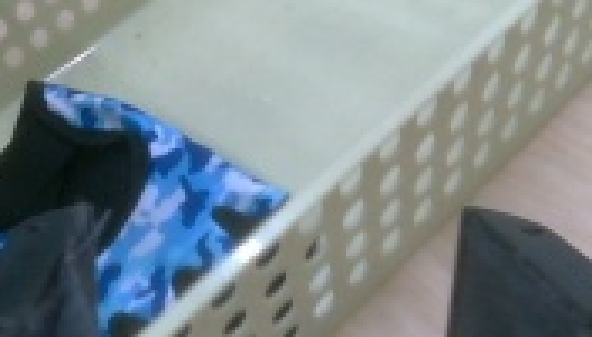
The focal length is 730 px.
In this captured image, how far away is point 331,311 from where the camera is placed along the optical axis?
8.93 inches

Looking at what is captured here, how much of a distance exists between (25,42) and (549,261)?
0.288m

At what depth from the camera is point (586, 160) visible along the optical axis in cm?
26.9

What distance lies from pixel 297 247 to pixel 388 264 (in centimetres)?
6.1

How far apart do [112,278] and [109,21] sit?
6.39 inches

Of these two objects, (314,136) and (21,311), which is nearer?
(21,311)

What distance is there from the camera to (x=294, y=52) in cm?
32.6

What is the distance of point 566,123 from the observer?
28.1 centimetres

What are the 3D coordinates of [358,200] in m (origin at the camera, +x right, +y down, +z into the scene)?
(0.016, 0.009, 0.198)

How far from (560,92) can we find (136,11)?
0.199m

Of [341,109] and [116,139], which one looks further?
[341,109]

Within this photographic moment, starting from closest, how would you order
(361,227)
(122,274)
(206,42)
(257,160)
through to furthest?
(361,227)
(122,274)
(257,160)
(206,42)

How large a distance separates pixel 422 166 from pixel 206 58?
147 millimetres

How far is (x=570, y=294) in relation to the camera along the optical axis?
0.081 meters

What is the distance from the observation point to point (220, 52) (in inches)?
13.10

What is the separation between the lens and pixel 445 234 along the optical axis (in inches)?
10.14

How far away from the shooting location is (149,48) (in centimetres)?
34.2

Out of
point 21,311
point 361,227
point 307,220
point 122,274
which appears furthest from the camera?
point 122,274

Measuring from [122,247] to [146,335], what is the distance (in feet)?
0.289

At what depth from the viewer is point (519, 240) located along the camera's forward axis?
0.308ft

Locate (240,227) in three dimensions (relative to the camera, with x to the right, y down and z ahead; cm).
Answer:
(-1.9, 2.0, 24.2)

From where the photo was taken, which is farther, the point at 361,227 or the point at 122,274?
the point at 122,274

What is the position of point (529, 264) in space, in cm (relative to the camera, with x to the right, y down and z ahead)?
(2.7, 1.1, 8.8)
